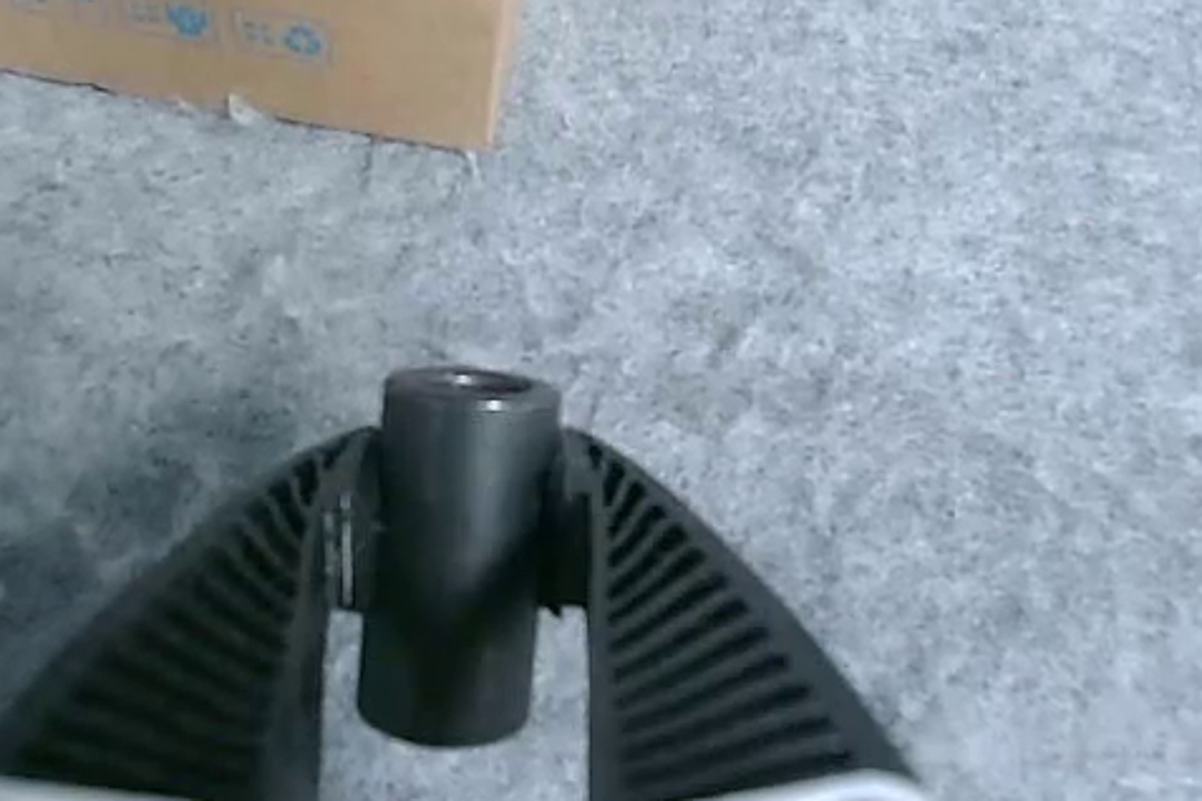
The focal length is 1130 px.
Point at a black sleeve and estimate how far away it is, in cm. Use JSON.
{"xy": [449, 585], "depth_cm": 11.6}
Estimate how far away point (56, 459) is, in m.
0.19
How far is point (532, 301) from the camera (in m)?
0.21
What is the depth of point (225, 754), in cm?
8.0
